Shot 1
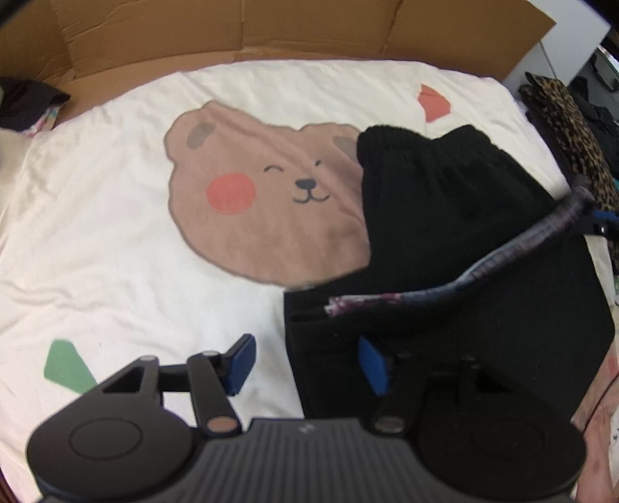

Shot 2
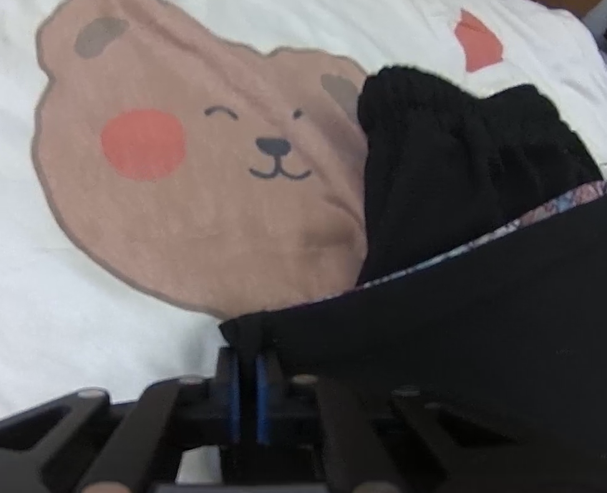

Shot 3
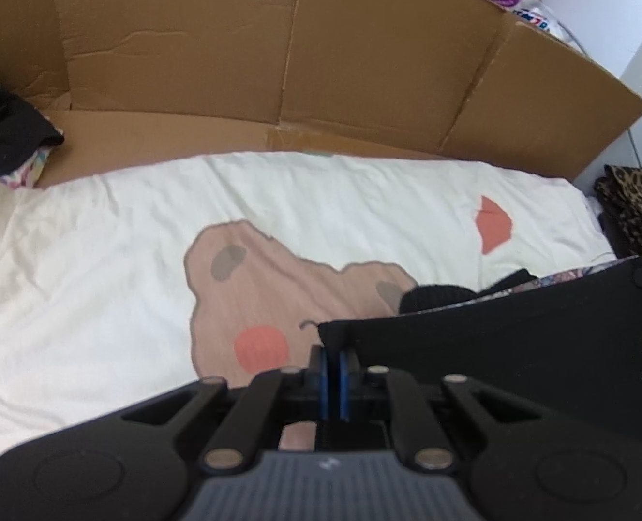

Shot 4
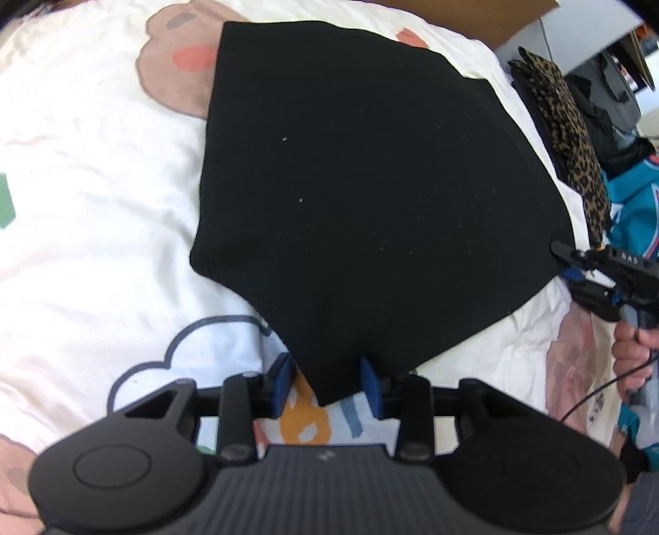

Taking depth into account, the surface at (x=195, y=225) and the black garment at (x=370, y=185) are 11.0 centimetres apart.
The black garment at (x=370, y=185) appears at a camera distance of 18.6 centimetres.
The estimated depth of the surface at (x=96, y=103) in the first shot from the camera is 28.2 centimetres.
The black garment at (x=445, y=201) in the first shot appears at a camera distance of 18.8 centimetres.
